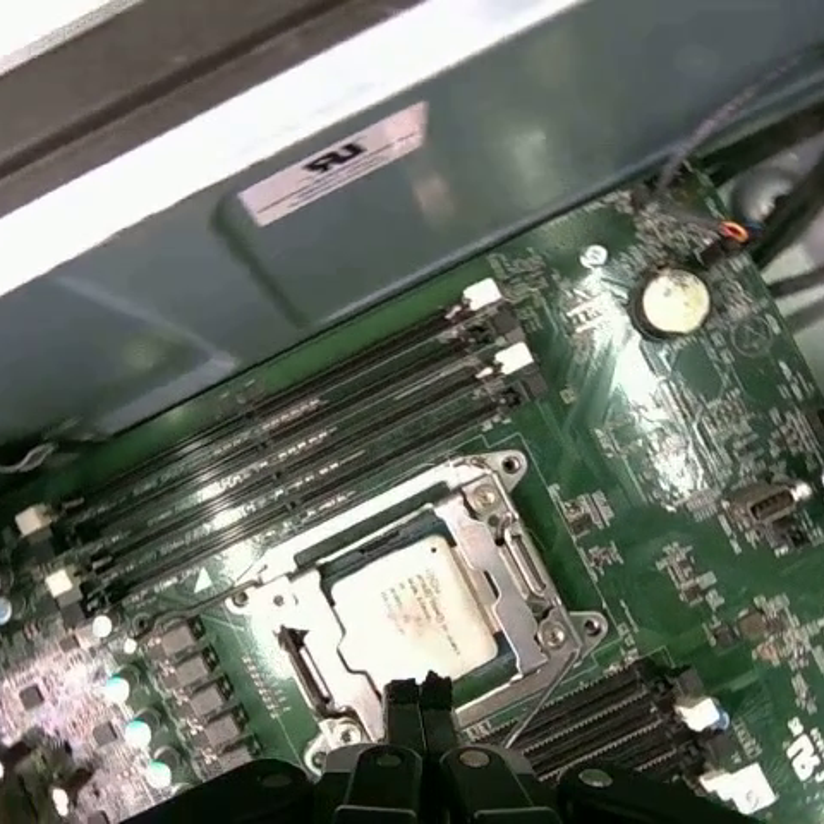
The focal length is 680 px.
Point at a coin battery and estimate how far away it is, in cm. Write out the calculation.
Location: (672, 301)
Edge pixels: (629, 302), (711, 302)
Size in the image = 711 - 629 = 82 px
Physical size ≈ 2.4 cm
Depth = focal length × physical size / size in the image = 680 × 2.4 / 82 = 19.9 cm
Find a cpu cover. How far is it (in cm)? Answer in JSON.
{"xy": [268, 606], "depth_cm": 21.0}
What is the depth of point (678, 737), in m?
0.20
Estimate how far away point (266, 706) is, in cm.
21.2
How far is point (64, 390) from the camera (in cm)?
15.7
